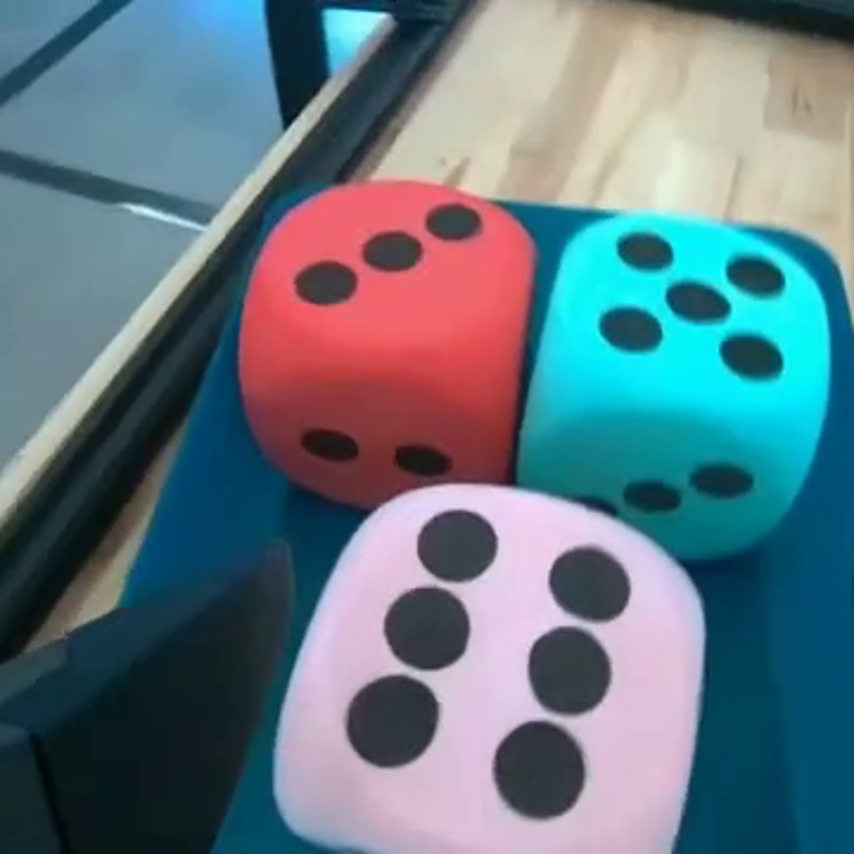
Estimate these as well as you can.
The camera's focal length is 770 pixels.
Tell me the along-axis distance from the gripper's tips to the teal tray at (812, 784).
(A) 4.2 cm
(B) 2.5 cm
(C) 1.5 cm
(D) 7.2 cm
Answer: (D)
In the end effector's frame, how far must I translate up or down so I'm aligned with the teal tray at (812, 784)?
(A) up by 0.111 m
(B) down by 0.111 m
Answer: (B)
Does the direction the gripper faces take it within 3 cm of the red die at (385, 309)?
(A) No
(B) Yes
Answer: (A)
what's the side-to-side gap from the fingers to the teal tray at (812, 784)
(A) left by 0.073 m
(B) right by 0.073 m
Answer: (B)
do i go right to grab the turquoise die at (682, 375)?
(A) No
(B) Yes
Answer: (B)
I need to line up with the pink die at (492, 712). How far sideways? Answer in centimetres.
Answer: Left by 1.5 cm.
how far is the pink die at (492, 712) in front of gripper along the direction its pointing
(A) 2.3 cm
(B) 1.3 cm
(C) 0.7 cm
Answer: (A)
